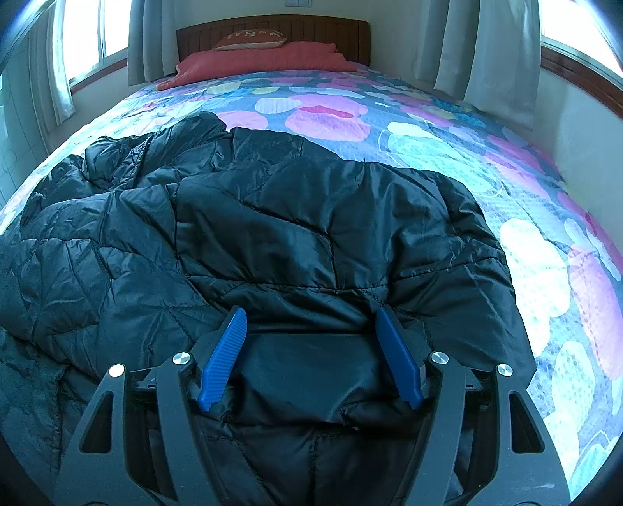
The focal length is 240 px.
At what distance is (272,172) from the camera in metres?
0.15

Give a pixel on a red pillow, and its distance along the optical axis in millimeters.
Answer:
(264, 62), 809 millimeters

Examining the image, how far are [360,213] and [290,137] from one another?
0.358ft

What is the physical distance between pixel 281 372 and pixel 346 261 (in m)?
0.06

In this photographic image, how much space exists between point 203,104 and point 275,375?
1.745 ft

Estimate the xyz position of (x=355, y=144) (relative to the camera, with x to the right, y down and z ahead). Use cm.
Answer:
(4.9, -12.3, 25.3)

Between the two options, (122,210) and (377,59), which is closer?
(122,210)

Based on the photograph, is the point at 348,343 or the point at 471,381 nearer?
the point at 471,381

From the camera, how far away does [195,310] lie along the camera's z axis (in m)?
0.11

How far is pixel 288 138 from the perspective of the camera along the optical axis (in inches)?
7.46

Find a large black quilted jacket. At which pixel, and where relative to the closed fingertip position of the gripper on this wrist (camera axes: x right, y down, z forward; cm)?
(272, 233), offset (-2.2, -4.6, -0.9)

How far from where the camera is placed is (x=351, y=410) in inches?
3.13

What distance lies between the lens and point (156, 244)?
12.1 cm

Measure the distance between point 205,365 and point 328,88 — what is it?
0.61 meters

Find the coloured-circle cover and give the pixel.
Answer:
[525, 241]

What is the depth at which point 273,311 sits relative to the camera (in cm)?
10.9

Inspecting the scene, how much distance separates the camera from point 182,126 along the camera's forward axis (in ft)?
0.63

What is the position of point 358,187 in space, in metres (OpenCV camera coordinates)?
(0.027, -0.038, 0.137)

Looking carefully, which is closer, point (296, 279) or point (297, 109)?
point (296, 279)

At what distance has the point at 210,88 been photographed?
1.776 ft
